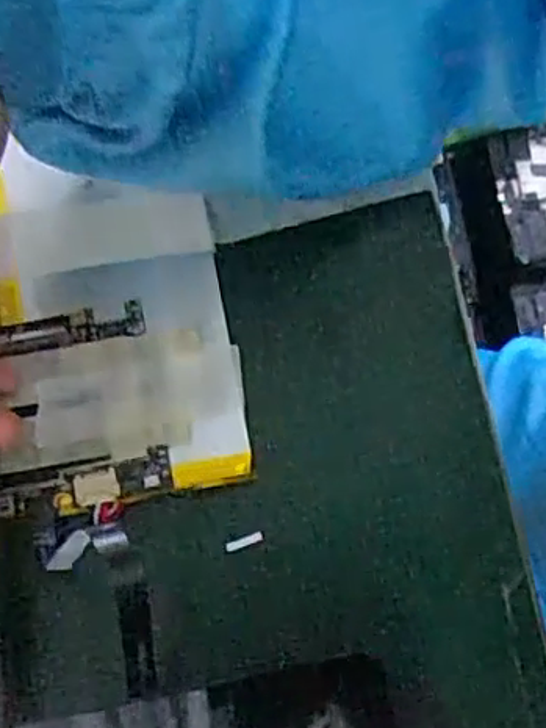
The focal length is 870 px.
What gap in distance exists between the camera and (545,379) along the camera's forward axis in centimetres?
49.0

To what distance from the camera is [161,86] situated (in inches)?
8.56

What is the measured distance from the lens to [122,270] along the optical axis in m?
0.266

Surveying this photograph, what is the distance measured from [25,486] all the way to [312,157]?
118 millimetres

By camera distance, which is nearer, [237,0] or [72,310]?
[237,0]

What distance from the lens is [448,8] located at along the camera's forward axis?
25.7 centimetres

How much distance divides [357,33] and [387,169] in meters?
0.038

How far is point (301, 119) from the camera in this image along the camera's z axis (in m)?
0.235

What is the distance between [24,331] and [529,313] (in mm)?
679

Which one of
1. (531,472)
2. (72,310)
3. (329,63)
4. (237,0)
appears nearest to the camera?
(237,0)

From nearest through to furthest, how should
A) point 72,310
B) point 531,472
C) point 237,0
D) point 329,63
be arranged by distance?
point 237,0 < point 329,63 < point 72,310 < point 531,472

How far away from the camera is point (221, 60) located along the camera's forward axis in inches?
8.47

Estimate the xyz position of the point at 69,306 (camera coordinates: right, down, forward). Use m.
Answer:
(-0.060, -0.016, 0.266)

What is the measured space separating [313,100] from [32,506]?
0.131 metres

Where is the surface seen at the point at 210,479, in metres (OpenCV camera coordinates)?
(-0.018, 0.033, 0.243)

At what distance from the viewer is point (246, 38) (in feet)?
0.704

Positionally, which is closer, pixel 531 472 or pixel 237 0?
pixel 237 0

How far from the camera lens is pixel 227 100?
0.223 meters

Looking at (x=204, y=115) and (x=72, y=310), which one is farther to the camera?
(x=72, y=310)

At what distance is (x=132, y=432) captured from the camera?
245mm

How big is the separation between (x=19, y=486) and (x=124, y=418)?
0.111 feet

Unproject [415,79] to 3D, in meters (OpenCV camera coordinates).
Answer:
(0.041, -0.079, 0.262)

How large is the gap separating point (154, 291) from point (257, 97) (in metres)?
0.067
